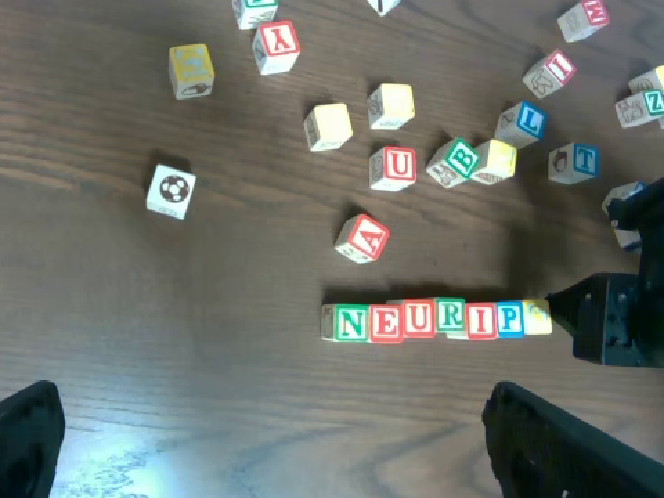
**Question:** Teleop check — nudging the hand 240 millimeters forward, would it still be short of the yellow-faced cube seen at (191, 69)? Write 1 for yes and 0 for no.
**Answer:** 1

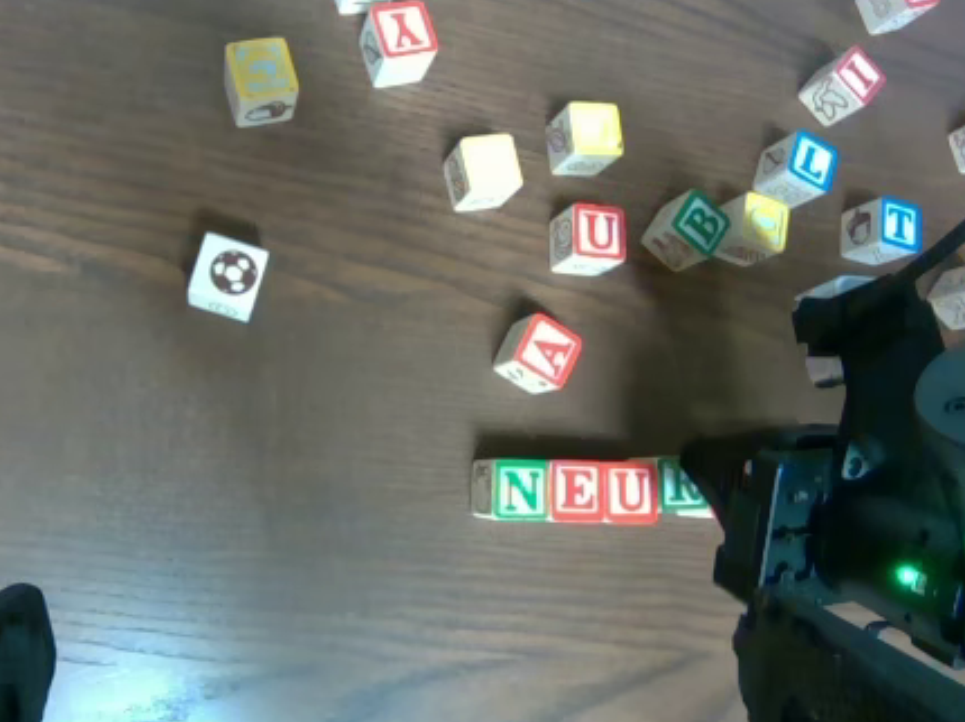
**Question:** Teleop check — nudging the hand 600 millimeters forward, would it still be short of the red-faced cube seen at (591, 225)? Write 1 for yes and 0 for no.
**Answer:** 0

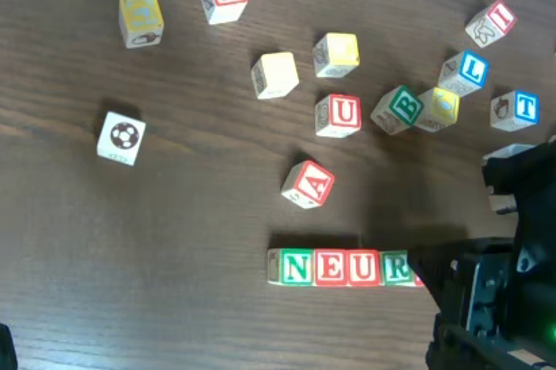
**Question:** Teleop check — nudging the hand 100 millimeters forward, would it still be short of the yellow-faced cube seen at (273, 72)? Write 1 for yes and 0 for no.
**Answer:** 1

